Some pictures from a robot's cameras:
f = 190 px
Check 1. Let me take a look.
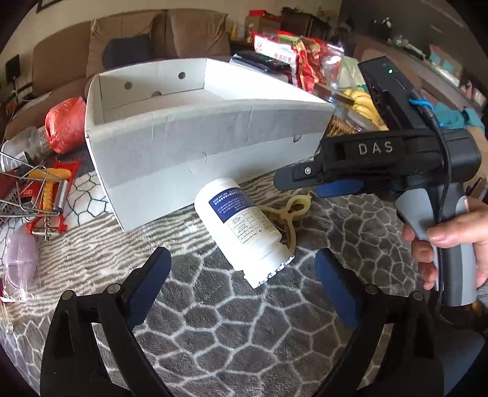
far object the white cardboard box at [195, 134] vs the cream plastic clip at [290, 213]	The cream plastic clip.
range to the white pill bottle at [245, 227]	5.4 in.
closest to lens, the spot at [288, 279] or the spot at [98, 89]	The spot at [288, 279].
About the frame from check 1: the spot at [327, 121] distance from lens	10.1 in.
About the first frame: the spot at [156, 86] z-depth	15.2 in.
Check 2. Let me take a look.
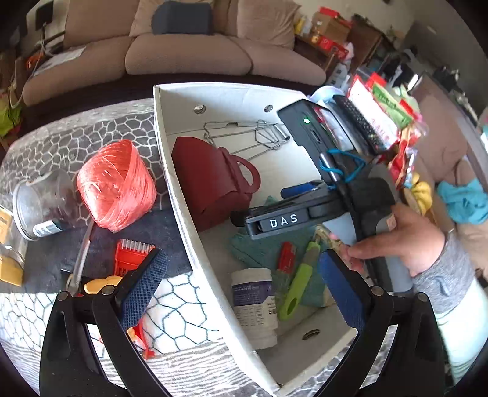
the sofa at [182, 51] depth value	25.0 in.
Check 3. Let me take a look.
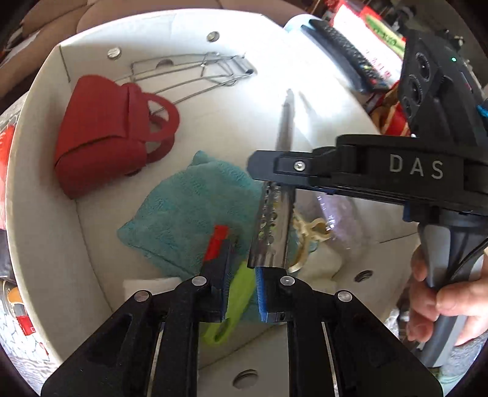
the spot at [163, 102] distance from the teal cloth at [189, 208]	5.0 in.
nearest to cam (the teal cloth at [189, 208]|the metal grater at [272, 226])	The metal grater.
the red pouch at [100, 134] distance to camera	4.8 in.
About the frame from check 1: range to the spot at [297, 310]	5.4 in.
